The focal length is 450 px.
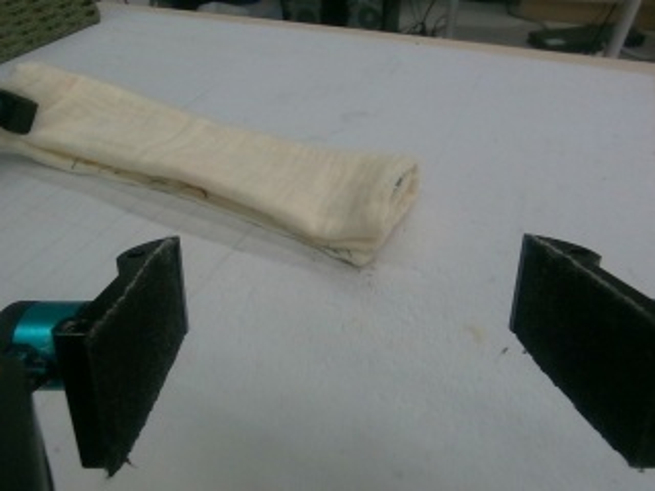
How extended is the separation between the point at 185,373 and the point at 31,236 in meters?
0.142

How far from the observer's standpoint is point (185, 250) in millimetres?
237

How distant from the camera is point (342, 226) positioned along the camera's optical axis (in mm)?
221

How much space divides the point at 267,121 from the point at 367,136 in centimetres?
7.9

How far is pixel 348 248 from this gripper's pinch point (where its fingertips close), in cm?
10.9

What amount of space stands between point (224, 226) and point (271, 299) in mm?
63

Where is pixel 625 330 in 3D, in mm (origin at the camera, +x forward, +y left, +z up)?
(72, -46, -13)

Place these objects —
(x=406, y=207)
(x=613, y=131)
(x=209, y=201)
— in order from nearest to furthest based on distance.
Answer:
(x=406, y=207) < (x=209, y=201) < (x=613, y=131)

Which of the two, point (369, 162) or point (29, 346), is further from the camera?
point (369, 162)

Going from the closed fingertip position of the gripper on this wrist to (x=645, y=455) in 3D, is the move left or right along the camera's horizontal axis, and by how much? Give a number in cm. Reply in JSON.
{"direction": "right", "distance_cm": 4.6}

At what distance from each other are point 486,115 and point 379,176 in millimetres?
150

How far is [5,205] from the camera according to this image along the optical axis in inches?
10.64

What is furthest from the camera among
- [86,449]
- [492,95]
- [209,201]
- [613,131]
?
[492,95]

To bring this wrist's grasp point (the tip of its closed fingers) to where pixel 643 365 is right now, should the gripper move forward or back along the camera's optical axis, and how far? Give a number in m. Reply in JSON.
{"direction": "back", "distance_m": 0.044}

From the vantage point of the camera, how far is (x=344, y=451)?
0.528ft

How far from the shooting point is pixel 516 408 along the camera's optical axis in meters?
0.172

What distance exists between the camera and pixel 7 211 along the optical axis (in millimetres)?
266

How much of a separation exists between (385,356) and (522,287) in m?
0.095

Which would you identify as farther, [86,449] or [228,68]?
[228,68]

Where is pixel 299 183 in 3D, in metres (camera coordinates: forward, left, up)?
(0.246, 0.016, 0.035)

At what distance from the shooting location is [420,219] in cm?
25.0

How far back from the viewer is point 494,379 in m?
0.181

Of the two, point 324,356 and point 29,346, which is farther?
point 324,356

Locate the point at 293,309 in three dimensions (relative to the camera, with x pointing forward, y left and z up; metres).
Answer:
(0.207, 0.016, -0.030)

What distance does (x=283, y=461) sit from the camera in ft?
0.520

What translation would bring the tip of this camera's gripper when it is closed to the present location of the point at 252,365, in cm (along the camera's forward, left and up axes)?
(7.4, 3.4, -4.4)

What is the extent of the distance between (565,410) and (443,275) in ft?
0.249
